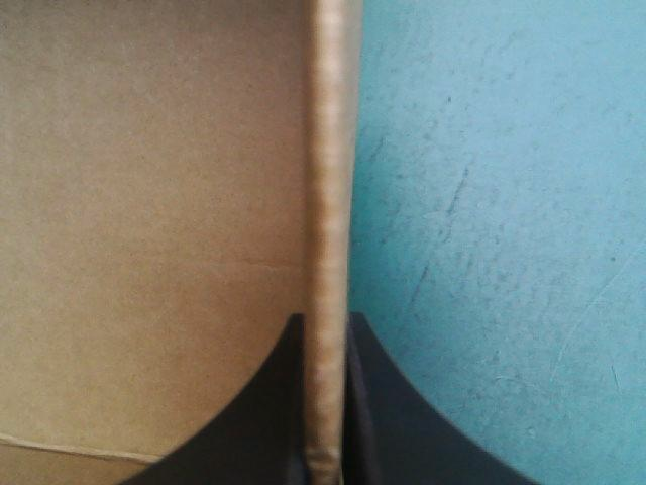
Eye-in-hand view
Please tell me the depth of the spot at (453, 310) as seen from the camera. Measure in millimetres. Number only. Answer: 248
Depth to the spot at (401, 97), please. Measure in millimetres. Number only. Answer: 259
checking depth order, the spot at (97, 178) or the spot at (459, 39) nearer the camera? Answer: spot at (97, 178)
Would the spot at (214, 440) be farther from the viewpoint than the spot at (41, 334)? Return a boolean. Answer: False
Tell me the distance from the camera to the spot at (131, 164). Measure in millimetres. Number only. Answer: 165
